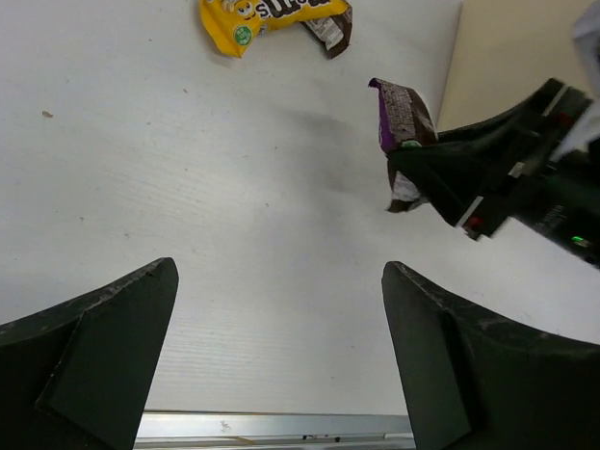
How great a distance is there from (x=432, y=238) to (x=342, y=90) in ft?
0.667

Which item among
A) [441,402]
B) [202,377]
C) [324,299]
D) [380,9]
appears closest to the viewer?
[441,402]

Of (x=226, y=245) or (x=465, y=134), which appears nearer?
(x=465, y=134)

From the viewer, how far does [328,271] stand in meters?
0.385

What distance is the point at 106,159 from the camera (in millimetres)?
291

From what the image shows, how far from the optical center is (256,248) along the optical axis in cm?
34.9

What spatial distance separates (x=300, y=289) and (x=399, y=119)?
7.08 inches

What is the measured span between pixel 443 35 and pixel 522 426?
0.516 m

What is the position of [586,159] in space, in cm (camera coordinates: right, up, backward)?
(17.6, 4.0, -23.4)

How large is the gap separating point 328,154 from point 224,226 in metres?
0.133

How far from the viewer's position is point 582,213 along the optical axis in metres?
0.228

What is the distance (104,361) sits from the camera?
94 mm

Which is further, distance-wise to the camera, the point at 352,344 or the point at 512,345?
the point at 352,344

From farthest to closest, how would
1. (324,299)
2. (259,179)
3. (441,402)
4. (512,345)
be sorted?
(324,299) > (259,179) > (441,402) > (512,345)

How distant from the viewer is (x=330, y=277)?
1.267 ft

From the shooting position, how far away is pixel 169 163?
31.4 cm

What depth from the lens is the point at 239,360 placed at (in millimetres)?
337

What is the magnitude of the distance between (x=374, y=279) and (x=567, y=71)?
0.854ft

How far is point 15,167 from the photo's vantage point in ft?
0.862

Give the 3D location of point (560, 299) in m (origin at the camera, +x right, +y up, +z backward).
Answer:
(0.397, -0.113, -0.580)

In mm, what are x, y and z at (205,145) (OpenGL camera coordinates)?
(-83, 70, -329)

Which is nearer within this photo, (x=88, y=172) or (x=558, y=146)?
(x=558, y=146)

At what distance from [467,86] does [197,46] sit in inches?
11.89
